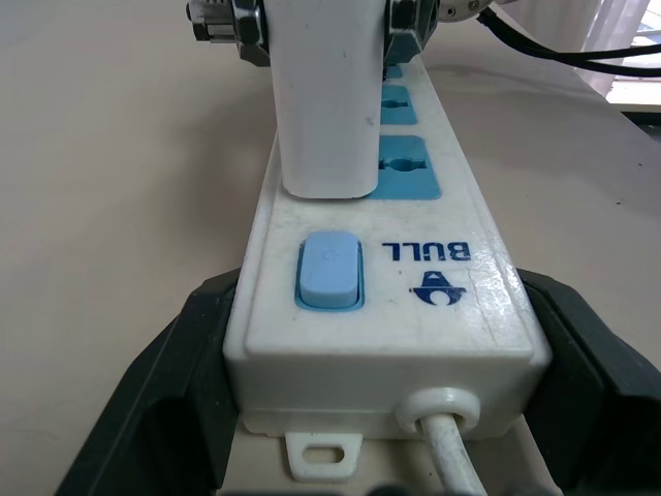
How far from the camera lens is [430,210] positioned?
0.09m

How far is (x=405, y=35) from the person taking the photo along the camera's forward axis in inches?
2.82

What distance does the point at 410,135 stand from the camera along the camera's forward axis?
0.396ft

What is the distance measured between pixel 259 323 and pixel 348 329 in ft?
0.05

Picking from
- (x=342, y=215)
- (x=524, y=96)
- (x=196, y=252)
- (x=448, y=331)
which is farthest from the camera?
(x=524, y=96)

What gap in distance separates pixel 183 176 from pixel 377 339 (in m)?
0.12

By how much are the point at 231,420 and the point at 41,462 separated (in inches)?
1.78

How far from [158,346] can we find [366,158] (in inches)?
2.19

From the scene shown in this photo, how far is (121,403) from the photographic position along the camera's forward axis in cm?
6.0

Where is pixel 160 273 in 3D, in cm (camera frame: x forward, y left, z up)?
(12.1, 5.1, -0.7)

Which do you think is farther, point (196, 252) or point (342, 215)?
point (196, 252)

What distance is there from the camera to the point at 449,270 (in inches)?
3.14

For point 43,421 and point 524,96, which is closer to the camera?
point 43,421

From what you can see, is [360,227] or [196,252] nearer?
[360,227]

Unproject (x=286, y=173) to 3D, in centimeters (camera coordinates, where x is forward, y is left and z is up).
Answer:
(9.2, 1.0, 1.7)

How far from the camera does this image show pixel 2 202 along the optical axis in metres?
0.15

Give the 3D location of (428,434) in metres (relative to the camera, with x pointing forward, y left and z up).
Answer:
(0.073, -0.018, -0.034)

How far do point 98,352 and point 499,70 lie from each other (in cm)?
26.8

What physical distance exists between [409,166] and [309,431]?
0.07 metres

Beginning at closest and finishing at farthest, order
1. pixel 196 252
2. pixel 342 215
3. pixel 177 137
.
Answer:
pixel 342 215
pixel 196 252
pixel 177 137

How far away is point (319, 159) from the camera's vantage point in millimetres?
87

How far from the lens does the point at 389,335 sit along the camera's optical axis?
70 mm

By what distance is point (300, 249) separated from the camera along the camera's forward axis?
8.4 centimetres
